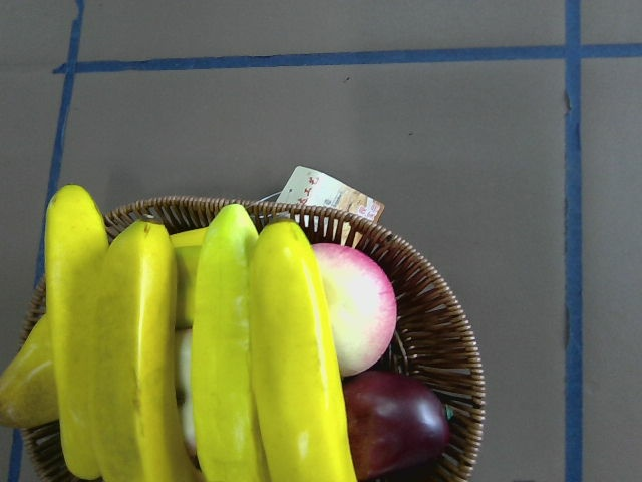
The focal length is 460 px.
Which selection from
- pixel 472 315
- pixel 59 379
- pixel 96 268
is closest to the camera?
pixel 59 379

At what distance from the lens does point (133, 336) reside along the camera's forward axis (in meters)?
0.234

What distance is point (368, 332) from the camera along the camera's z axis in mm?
254

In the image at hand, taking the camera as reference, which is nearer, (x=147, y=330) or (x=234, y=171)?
(x=147, y=330)

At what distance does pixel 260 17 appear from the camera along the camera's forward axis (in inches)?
14.74

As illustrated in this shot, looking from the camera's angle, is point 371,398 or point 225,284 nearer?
point 225,284

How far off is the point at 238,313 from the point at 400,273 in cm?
11.3

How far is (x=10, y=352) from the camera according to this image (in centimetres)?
37.8

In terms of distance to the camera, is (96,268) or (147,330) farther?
(96,268)

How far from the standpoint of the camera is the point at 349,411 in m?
0.260

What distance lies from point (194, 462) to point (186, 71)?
292 mm

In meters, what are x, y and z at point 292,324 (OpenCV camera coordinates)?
(-0.014, 0.040, 0.216)

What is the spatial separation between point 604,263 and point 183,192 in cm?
30.7

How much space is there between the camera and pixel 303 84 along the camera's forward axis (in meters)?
0.360

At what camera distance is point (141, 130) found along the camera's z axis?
1.250 feet

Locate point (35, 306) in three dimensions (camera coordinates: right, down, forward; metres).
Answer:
(-0.206, 0.048, 0.333)

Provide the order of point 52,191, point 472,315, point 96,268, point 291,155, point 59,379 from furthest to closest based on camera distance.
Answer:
point 52,191, point 291,155, point 472,315, point 96,268, point 59,379

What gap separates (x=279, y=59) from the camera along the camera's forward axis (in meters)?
0.366

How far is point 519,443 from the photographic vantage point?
0.300 meters

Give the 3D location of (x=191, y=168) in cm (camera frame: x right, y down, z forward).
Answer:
(-10.4, -5.7, 36.8)

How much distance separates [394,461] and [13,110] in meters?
0.419

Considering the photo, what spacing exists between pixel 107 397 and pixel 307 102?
0.242 metres

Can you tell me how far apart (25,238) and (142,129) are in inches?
5.35
